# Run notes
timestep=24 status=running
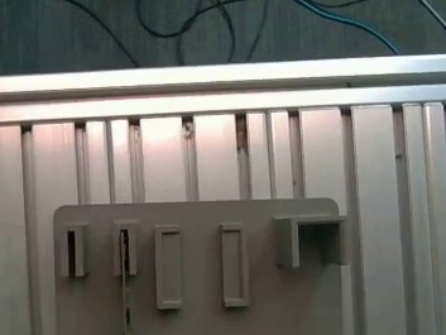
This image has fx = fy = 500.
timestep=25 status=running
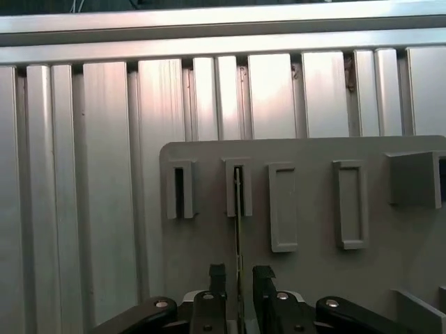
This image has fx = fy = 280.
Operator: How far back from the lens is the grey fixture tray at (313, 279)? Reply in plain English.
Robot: Approximately 18.9 centimeters.
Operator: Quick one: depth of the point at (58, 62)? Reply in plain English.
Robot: Close to 19.8 centimeters.
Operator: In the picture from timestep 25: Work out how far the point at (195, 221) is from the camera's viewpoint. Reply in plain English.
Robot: Roughly 18.8 centimeters.
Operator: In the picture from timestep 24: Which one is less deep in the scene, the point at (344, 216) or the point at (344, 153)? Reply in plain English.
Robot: It's the point at (344, 216).
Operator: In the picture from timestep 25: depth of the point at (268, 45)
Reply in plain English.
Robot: The depth is 20.0 centimeters.
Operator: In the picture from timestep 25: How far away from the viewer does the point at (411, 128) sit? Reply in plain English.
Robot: Around 20.2 centimeters.
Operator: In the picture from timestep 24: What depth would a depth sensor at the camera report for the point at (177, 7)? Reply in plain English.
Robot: I'd say 126.4 centimeters.
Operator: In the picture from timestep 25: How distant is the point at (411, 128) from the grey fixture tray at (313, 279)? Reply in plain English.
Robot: I'd say 13.2 centimeters.
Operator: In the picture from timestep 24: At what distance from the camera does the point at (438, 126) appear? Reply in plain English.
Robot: Maybe 40.3 centimeters.
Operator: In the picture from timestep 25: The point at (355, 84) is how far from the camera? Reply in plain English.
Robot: Close to 20.4 centimeters.
